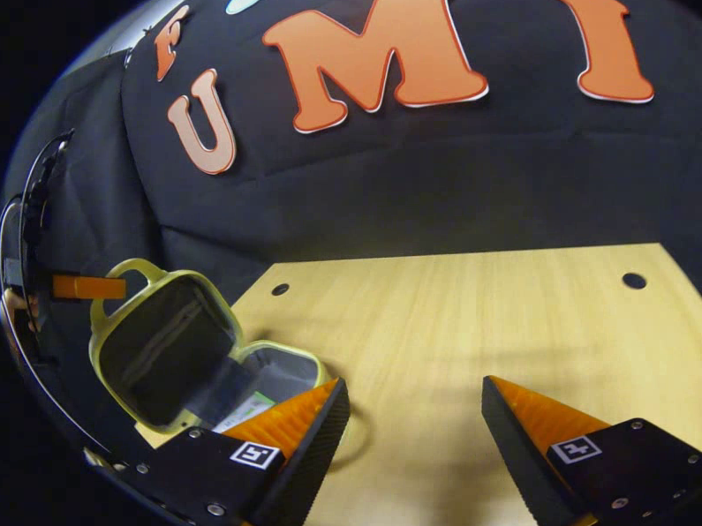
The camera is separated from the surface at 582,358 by 0.286 m.
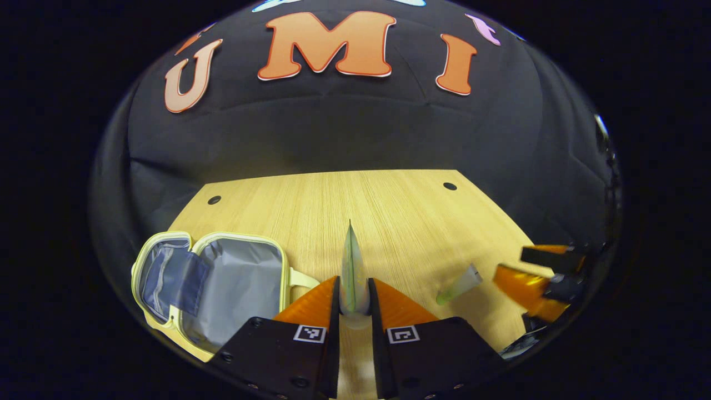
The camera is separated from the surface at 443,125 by 0.531 m.
